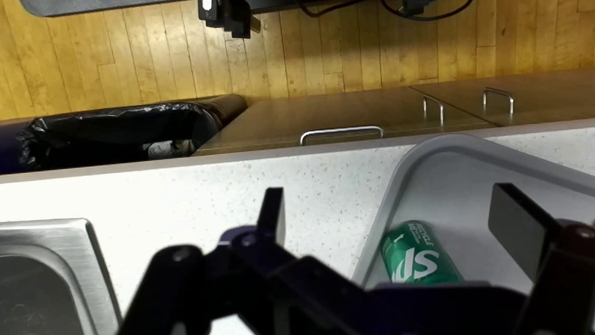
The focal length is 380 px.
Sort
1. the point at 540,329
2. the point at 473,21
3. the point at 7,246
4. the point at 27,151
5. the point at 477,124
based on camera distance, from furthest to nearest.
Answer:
the point at 473,21
the point at 27,151
the point at 477,124
the point at 7,246
the point at 540,329

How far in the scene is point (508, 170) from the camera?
366mm

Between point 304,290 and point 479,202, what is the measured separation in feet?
1.101

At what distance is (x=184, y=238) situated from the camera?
15.72 inches

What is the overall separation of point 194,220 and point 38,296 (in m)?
0.194

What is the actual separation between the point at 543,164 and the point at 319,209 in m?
0.215

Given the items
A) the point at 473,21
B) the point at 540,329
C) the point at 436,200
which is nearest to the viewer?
the point at 540,329

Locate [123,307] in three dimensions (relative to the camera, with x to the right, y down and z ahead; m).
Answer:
(-0.186, 0.150, 0.424)

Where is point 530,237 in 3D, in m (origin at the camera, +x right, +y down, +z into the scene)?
(0.080, 0.024, 0.129)

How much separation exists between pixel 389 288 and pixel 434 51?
1262 millimetres

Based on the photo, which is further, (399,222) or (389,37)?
(389,37)

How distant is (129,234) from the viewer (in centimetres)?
40.1

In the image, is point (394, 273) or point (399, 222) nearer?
point (394, 273)

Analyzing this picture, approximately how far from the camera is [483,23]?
1184mm

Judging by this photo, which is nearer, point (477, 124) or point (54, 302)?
point (54, 302)

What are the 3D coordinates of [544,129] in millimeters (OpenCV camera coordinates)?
(243, -37, 367)

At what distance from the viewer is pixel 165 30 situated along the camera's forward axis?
1.257 m

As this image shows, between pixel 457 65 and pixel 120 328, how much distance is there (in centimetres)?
132.0

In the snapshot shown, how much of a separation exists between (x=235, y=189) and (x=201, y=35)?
1.008m

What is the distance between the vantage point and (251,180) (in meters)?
0.380

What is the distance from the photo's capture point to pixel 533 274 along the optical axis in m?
0.129

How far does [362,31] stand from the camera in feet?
3.971

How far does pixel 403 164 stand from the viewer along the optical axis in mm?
350
